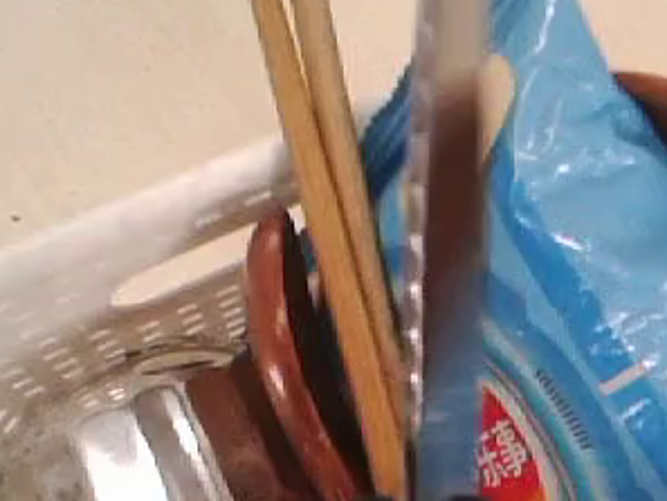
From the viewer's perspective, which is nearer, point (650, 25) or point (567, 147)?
point (567, 147)

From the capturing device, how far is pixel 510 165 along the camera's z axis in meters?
0.163

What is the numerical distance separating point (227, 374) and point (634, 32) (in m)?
0.158

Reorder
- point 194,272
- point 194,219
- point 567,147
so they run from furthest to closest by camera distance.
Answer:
point 194,272, point 194,219, point 567,147

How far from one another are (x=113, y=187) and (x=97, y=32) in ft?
0.138

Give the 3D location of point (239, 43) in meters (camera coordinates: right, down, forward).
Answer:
(-0.024, -0.054, 0.293)

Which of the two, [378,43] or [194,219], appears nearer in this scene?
[194,219]

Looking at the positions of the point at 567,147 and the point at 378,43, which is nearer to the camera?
the point at 567,147

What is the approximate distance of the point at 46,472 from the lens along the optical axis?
214 mm

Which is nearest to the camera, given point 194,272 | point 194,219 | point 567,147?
point 567,147

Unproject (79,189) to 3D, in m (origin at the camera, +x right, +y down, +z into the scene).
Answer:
(-0.063, -0.015, 0.281)

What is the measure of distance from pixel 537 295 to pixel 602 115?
28 mm

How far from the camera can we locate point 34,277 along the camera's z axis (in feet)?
0.638

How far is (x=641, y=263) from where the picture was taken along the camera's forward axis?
0.158 meters

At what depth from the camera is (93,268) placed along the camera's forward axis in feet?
0.657

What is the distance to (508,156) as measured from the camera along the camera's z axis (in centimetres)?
16.4

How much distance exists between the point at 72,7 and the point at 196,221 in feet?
0.378

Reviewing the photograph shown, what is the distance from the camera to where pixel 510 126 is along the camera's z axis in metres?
0.164

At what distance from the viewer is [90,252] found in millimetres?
197

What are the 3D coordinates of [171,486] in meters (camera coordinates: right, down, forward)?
(-0.030, 0.044, 0.207)

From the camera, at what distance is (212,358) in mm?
216
